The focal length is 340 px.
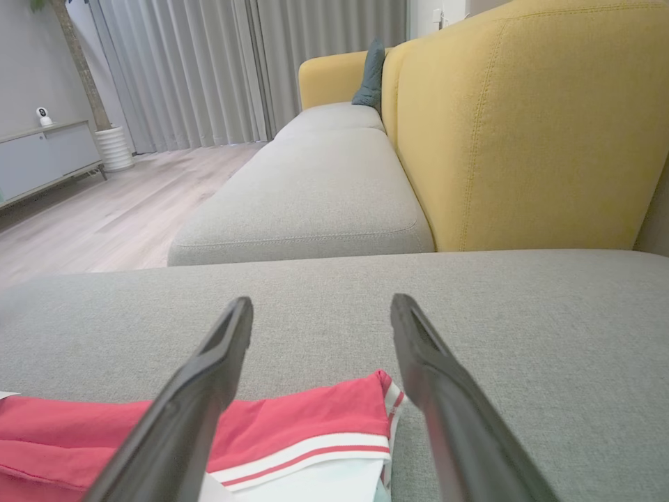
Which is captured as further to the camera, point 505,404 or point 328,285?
point 328,285

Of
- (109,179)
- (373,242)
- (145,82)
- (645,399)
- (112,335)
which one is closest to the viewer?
(645,399)

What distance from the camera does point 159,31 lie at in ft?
11.237

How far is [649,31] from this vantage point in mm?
459

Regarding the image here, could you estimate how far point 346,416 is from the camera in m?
0.231

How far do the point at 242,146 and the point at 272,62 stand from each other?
85.2cm

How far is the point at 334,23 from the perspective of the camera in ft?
10.945

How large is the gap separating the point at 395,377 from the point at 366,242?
40.4 cm

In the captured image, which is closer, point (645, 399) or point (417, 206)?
point (645, 399)

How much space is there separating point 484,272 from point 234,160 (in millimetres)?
2994

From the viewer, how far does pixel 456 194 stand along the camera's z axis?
60.1cm

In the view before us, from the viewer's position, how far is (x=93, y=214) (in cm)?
210.2

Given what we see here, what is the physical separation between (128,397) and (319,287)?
23.1 centimetres

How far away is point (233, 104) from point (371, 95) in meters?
1.966

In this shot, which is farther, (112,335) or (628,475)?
(112,335)

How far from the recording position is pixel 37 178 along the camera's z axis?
224.8cm

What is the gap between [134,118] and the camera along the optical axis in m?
3.796

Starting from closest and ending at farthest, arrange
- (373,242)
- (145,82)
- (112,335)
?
1. (112,335)
2. (373,242)
3. (145,82)

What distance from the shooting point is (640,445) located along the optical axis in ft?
0.729

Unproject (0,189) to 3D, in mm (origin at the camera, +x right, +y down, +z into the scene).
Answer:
(-2059, -384, 1981)

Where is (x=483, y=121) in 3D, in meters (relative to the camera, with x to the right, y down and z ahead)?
(0.217, -0.188, 0.525)

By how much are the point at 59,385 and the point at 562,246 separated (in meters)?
0.717

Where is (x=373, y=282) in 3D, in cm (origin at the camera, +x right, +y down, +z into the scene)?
(4.8, 3.9, 42.1)
